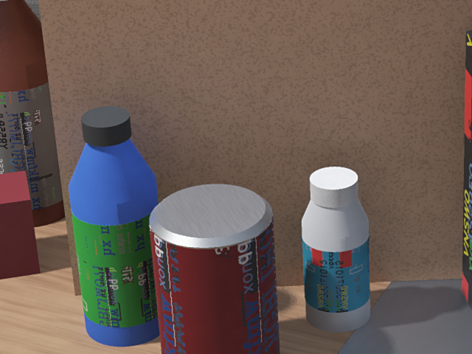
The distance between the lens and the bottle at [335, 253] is 963mm.
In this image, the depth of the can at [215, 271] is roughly 894mm.
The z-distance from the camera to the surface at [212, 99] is 978mm.
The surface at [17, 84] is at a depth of 1081mm.
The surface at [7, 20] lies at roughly 1074mm from the camera.
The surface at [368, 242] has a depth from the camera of 977mm.
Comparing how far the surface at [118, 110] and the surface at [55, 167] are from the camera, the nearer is the surface at [118, 110].
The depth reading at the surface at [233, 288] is 901mm.
